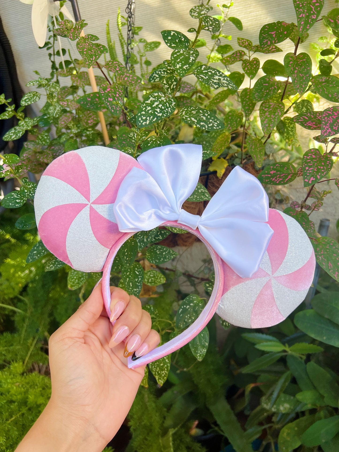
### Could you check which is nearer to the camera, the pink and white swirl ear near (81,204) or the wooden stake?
the pink and white swirl ear

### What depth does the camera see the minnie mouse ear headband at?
about 33.1 cm

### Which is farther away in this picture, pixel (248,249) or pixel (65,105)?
pixel (65,105)

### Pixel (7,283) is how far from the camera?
about 61.1 cm

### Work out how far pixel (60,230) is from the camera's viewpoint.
about 32.9 cm

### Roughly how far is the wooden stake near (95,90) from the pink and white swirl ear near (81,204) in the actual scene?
about 16.5 cm

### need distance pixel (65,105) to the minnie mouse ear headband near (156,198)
about 19.6 cm

